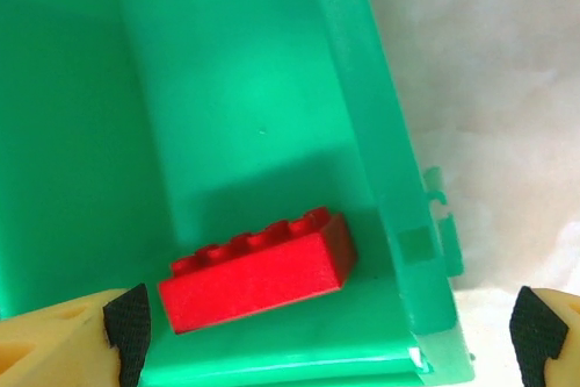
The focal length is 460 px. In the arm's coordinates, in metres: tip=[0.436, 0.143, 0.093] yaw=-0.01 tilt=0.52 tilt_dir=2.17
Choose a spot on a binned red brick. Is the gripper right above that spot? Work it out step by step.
Binned red brick: pixel (258, 271)
Where the gripper would land: (393, 228)
Offset right in the image ≈ -0.038 m
Offset up in the image ≈ -0.009 m
Image right, in the arm's axes = (cos(yaw), sin(yaw)) = (cos(-0.01), sin(-0.01)) = (1.000, -0.010)
Image up, in the arm's axes = (-sin(yaw), cos(yaw)) = (0.010, 1.000)
Move = offset right × image right + offset up × image up = -0.038 × (1.000, -0.010) + (-0.009) × (0.010, 1.000) = (-0.038, -0.009) m
New position = tip + move = (0.436, 0.143) + (-0.038, -0.009) = (0.398, 0.134) m
Distance to move = √((-0.038)² + (-0.009)²) = 0.039 m
Lined up (within 0.02 m)? 0.039 ≥ 0.02, so no
